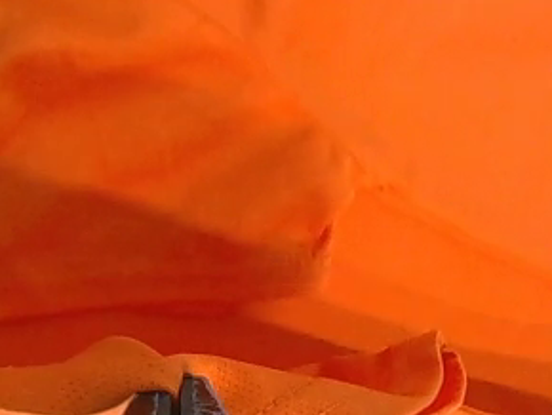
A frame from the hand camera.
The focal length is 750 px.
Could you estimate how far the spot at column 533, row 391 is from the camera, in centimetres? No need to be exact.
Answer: 39 centimetres.
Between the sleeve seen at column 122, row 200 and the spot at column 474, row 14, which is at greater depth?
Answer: The spot at column 474, row 14.
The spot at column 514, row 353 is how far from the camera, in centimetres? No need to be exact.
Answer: 37 centimetres.
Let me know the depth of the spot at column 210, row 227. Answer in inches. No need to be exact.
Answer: 10 inches.
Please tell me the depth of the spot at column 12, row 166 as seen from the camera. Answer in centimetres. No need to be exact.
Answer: 23 centimetres.
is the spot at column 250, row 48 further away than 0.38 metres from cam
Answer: No.
